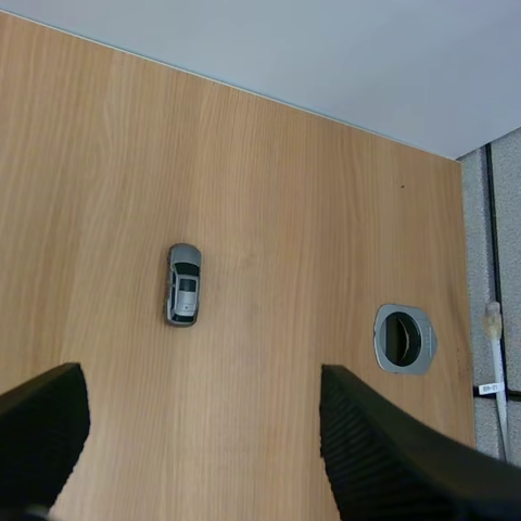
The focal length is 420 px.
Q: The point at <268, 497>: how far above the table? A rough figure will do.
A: The point at <268, 497> is 0 cm above the table.
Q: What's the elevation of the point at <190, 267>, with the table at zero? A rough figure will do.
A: Relative to the table, the height of the point at <190, 267> is 2 cm.
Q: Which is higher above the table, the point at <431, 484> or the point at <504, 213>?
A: The one that's higher is the point at <431, 484>.
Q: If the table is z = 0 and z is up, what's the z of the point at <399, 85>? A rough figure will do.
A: Measured up from the table, the point at <399, 85> is at 8 cm.
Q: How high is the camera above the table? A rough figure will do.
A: The lens's height over the table is 34 cm.
